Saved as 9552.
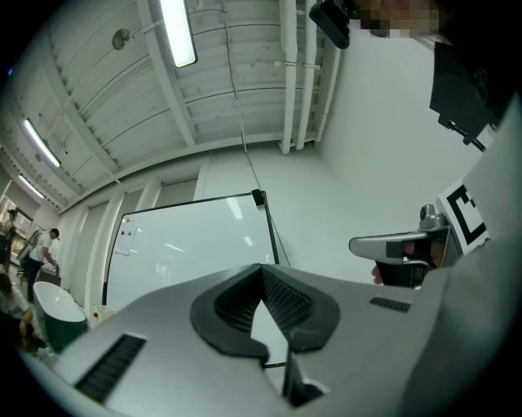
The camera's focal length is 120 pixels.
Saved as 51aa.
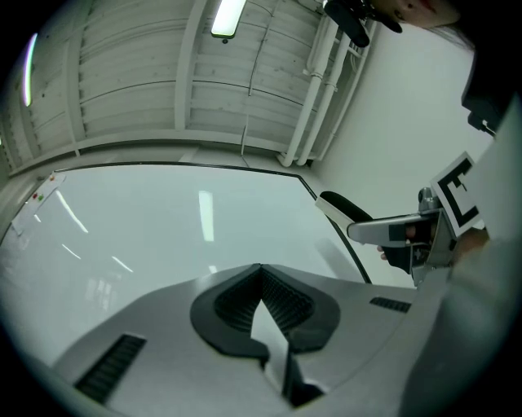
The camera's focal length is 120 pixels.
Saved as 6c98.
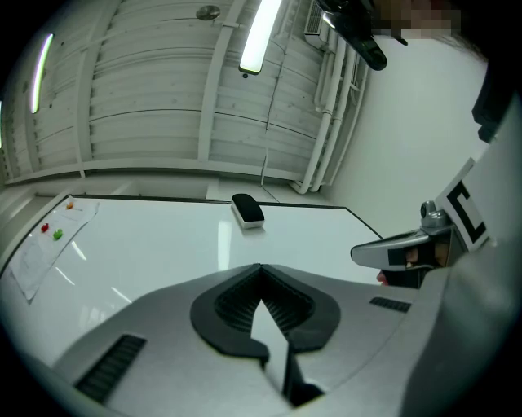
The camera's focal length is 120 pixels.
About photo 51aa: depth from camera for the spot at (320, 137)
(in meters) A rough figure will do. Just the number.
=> 1.4
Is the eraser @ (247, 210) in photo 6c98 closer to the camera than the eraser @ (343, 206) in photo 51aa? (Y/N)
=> N
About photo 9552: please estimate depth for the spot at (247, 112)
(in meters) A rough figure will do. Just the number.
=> 1.3
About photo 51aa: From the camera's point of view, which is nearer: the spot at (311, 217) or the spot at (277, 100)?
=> spot at (311, 217)
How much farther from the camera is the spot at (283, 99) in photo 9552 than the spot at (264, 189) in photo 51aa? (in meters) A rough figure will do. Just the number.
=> 0.9
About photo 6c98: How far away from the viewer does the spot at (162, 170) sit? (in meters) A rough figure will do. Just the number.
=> 1.2
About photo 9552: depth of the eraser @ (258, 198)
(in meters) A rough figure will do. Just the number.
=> 0.7
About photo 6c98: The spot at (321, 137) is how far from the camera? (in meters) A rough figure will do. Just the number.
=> 1.1
